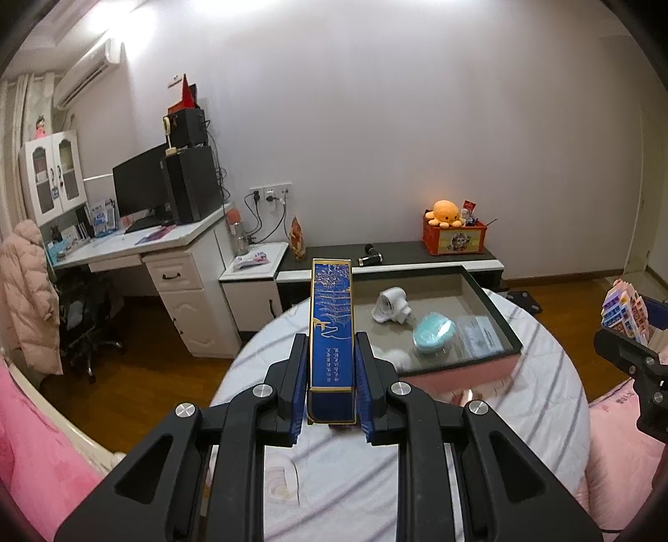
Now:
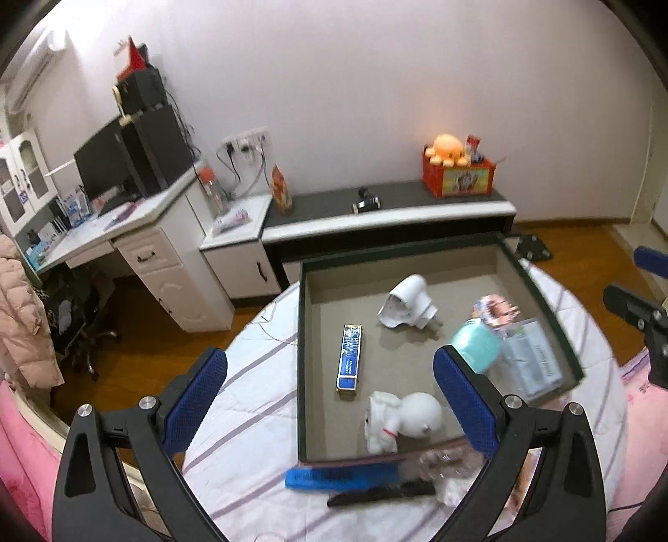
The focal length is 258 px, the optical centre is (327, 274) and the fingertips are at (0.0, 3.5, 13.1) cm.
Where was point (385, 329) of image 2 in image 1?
[376, 323]
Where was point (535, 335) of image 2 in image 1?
[484, 325]
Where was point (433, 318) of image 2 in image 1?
[409, 314]
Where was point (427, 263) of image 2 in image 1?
[408, 285]
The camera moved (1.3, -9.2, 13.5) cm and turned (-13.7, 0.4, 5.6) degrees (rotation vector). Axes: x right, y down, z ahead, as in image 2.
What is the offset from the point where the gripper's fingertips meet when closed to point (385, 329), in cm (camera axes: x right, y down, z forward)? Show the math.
In image 1: (376, 323)
Lens distortion: small
With the camera's turn undone = (376, 323) rotated by (13.7, -0.4, -5.6) degrees = (375, 256)
Parallax in y = 256 - 329 = -73 px
Pixels from centre = 256 - 274 = -18 px
Depth = (focal length · move down - pixels from centre · move ahead) / parallax = (258 · (-9.2) - (-18) · 13.5) / (-73) = (-2373.6 - (-243)) / (-73) = -2130.6 / (-73) = 29.2 cm
Right of the camera ≈ 6.8 cm
Down from the camera ≈ 6.4 cm
From the fingertips = (right, down, depth) - fingertips = (6.8, 6.4, 29.2) - (0.0, 3.5, 13.1) = (6.8, 2.9, 16.1) cm
If I closed now, would that point be between the fingertips? no
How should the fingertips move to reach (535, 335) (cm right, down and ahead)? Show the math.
In image 1: (484, 325)
Lens distortion: too large to triangulate
Depth ≈ 20.5 cm
Right of the camera ≈ 22.4 cm
Down from the camera ≈ 6.6 cm
From the fingertips = (right, down, depth) - fingertips = (22.4, 6.6, 20.5) - (0.0, 3.5, 13.1) = (22.4, 3.1, 7.4) cm
If I closed now, would that point be between the fingertips? no
